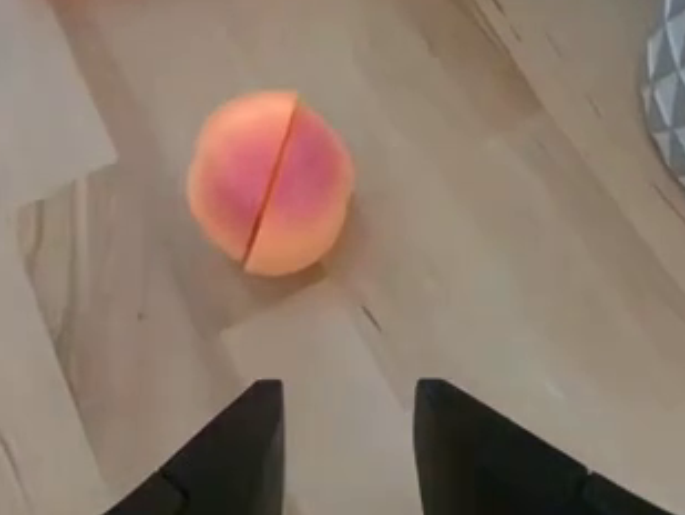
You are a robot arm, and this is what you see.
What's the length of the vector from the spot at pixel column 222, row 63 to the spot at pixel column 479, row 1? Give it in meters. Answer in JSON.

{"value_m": 0.099}

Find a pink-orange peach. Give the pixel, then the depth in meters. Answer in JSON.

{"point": [269, 180], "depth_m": 0.202}

